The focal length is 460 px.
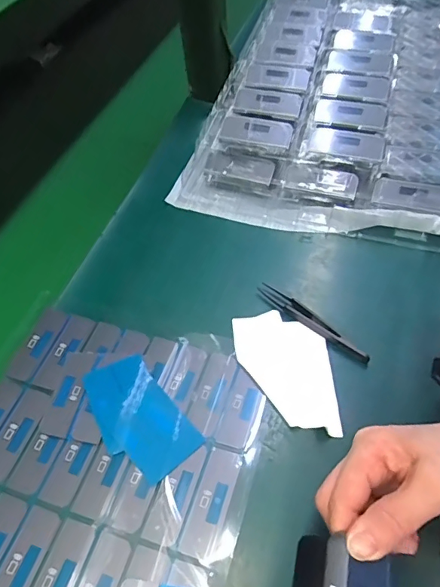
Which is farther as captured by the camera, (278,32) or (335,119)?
(278,32)

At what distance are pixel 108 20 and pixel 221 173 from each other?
13.01 inches

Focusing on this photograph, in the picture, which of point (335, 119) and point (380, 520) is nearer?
point (380, 520)

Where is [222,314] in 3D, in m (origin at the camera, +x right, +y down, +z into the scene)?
(0.002, 0.019, 0.402)

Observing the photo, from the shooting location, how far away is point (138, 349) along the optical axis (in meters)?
0.38

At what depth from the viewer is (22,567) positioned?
0.29 meters

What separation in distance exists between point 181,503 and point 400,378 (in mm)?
193

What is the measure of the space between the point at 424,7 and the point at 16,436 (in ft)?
2.60

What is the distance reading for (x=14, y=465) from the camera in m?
0.33

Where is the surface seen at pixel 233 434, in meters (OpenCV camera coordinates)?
(0.010, 0.105, 0.336)

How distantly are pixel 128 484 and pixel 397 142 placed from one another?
0.43 metres

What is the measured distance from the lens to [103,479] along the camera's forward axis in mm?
319

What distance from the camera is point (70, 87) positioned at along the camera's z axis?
0.75 meters

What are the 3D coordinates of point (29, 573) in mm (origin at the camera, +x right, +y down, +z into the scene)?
(-121, 178, 285)

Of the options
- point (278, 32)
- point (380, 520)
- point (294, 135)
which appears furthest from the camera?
point (278, 32)

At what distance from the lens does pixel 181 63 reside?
0.56 m

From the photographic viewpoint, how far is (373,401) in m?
0.35

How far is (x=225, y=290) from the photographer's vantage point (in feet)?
1.38

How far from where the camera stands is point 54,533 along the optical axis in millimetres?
299

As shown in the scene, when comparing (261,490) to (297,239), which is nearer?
(261,490)

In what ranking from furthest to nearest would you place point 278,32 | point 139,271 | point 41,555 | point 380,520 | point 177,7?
point 278,32
point 177,7
point 139,271
point 41,555
point 380,520

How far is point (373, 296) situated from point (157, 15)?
1.467ft

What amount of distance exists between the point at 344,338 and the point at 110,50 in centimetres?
55.7
